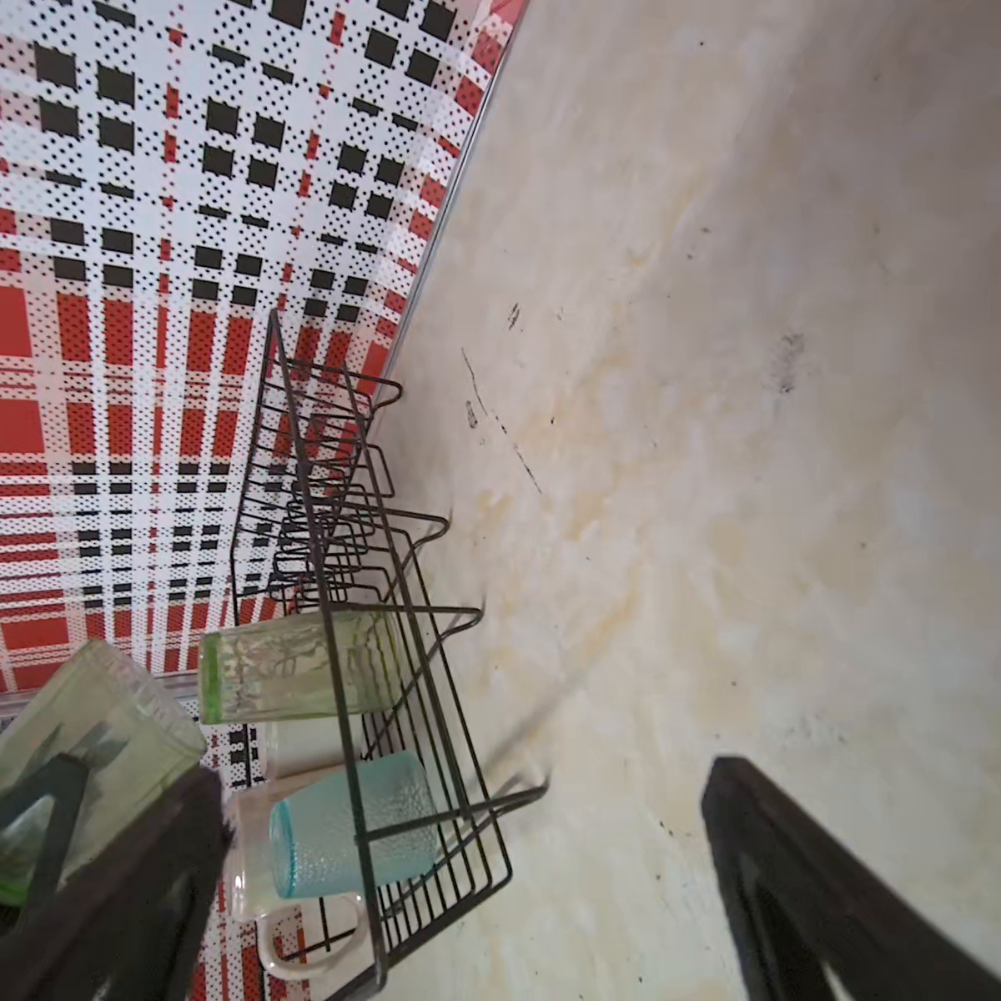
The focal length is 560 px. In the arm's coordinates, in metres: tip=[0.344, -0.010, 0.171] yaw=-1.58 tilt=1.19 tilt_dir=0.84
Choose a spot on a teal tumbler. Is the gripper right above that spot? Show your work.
Teal tumbler: pixel (312, 818)
Going straight down, the gripper lands at: (920, 716)
Gap right in the image ≈ -0.300 m
Gap up in the image ≈ -0.094 m
Image right, in the arm's axes = (cos(yaw), sin(yaw)) = (cos(-1.58), sin(-1.58)) = (-0.009, -1.000)
Image up, in the arm's axes = (-sin(yaw), cos(yaw)) = (1.000, -0.009)
Move = gap right × image right + gap up × image up = -0.300 × (-0.009, -1.000) + (-0.094) × (1.000, -0.009) = (-0.091, 0.301) m
New position = tip + move = (0.344, -0.010) + (-0.091, 0.301) = (0.253, 0.291) m
Length of the move = √((-0.091)² + 0.301²) = 0.314 m
Lined up (within 0.02 m)? 0.314 ≥ 0.02, so no
